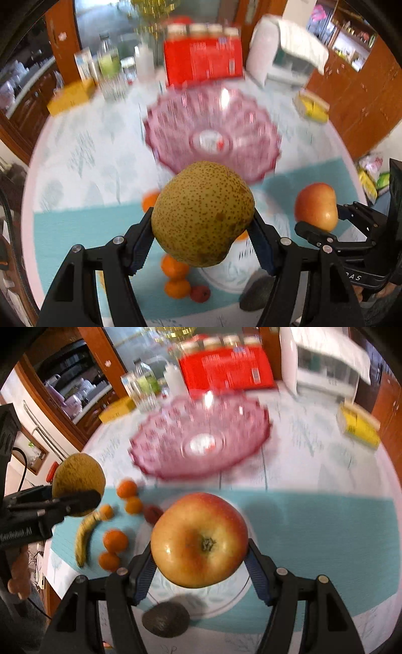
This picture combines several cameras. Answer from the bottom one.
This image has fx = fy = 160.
Operator: Distance of the apple at 199,539 from the lens in millimetres? Return JSON.
Robot: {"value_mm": 82}
Operator: Distance of the spot at 294,514 from the lens in millimetres? Return JSON.
Robot: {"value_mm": 209}
Operator: Distance of the table at 327,523 from the lens in millimetres? Return JSON.
Robot: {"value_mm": 186}
Operator: Distance of the box at 226,368 from the lens in millimetres? Return JSON.
Robot: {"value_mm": 320}
Operator: Distance of the spot at 133,547 from the lens in millimetres? Return JSON.
Robot: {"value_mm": 247}
Operator: Distance of the banana at 84,537 from the lens in millimetres? Return JSON.
Robot: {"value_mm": 262}
Operator: Q: distance between the apple at 199,539 and the spot at 294,514 in millimetres? Return JSON.
Robot: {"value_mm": 194}
